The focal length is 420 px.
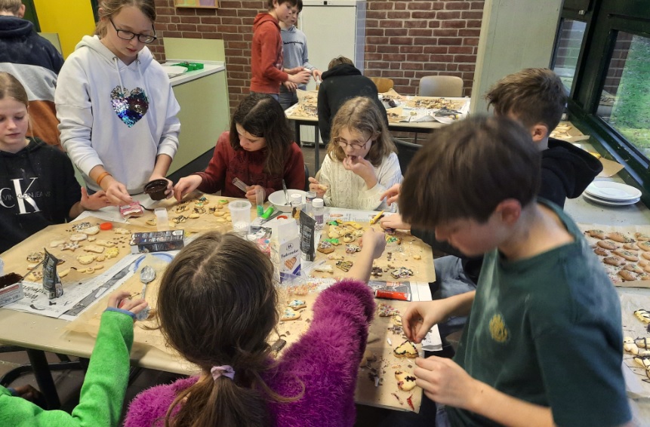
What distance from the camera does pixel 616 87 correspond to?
3045 mm

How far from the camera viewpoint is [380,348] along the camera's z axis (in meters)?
1.29

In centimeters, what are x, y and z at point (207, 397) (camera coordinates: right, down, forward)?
(-23, 37, 85)

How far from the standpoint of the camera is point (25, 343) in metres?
1.30

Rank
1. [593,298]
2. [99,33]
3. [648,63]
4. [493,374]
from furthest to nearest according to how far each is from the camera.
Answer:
[648,63]
[99,33]
[493,374]
[593,298]

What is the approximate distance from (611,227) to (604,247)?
24 centimetres

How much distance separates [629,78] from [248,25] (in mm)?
4245

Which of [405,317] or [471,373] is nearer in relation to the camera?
[471,373]

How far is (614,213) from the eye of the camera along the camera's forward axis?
2.37 metres

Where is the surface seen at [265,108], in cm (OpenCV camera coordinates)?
(-31, -54, 218)

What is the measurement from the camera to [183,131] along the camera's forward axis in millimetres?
4801

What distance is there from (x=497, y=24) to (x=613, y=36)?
0.95m

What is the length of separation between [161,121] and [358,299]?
1.65m

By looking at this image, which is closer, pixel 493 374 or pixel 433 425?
pixel 493 374

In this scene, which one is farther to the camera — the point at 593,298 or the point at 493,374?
the point at 493,374

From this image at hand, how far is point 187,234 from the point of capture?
74.8 inches

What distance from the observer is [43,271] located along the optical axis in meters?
1.55

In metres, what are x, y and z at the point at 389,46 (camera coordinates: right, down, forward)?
(0.79, -2.05, 5.21)

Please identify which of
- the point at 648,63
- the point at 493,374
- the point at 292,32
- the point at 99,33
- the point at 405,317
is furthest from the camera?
the point at 292,32

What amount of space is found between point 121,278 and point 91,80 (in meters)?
1.04

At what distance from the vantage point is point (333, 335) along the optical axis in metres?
1.04

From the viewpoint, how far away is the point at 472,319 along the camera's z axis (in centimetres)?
112

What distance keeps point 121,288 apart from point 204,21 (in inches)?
195
